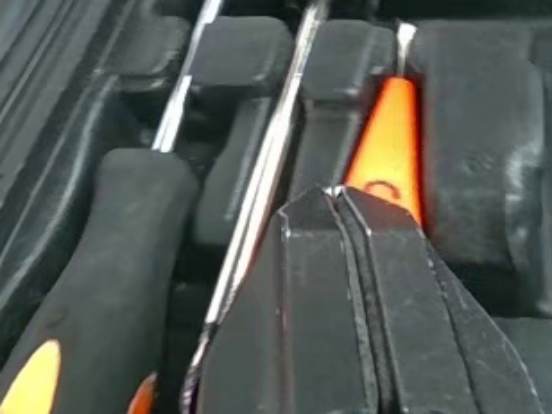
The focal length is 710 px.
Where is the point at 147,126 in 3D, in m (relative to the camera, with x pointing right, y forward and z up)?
(-0.026, 0.143, 0.016)

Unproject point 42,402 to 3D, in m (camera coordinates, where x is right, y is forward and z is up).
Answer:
(-0.032, 0.098, -0.027)

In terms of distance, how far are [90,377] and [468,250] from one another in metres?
0.058

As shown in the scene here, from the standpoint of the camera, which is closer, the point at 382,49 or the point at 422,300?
the point at 422,300

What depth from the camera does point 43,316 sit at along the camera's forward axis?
107 mm

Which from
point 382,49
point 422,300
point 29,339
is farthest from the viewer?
point 382,49

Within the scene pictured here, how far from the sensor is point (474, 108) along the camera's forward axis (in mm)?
119

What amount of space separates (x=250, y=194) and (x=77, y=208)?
3.0 cm

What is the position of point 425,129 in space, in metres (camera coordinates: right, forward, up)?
(0.025, 0.119, 0.013)

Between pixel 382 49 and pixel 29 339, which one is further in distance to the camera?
pixel 382 49

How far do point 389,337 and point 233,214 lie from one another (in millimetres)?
60

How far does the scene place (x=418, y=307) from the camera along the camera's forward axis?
0.067 meters

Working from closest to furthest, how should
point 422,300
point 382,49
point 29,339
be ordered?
point 422,300 → point 29,339 → point 382,49

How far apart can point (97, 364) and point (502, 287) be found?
0.201ft

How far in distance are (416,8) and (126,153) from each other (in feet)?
0.241

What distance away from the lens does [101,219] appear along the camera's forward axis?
0.117 metres

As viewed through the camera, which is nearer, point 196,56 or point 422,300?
point 422,300

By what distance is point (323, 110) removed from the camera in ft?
0.421

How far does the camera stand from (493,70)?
0.122 meters

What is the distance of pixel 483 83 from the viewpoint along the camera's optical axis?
12.1 cm

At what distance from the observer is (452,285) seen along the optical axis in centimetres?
7.1

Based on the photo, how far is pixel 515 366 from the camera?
0.207ft

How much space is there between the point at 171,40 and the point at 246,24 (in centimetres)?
1.6
